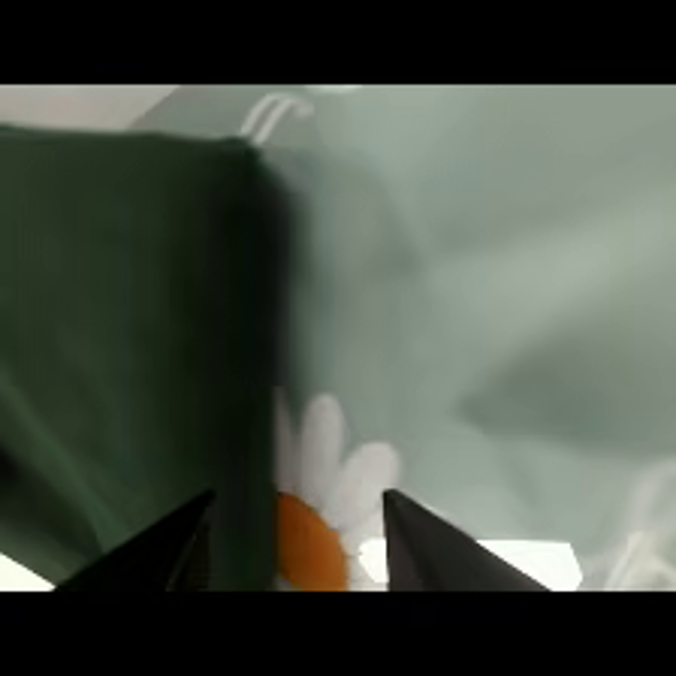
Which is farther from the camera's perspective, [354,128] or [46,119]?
[46,119]

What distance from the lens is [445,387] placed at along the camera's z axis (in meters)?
0.174

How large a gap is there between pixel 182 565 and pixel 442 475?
0.074 m

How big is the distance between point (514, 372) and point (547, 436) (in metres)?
0.017

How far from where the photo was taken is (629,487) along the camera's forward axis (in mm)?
152

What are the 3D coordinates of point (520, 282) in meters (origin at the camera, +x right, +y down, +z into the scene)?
(0.049, -0.020, 0.150)

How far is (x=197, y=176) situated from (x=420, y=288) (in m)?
0.073

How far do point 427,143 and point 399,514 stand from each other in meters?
0.090

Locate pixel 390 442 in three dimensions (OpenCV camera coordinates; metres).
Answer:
(0.027, 0.019, 0.193)

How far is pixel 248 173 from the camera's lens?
0.612 feet

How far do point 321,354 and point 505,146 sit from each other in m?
0.078

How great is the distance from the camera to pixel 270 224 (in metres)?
0.190

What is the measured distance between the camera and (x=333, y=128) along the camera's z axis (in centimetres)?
16.5

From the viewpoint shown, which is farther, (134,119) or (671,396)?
(134,119)

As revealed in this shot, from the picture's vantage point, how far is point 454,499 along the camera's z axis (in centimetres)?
18.6

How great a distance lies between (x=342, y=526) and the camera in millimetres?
221

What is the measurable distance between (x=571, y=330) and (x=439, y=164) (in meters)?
0.046

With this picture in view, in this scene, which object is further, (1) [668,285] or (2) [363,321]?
(2) [363,321]

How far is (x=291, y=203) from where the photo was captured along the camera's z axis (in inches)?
7.18

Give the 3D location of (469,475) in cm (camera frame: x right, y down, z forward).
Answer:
(4.6, 2.6, 18.0)

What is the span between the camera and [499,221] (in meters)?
0.148
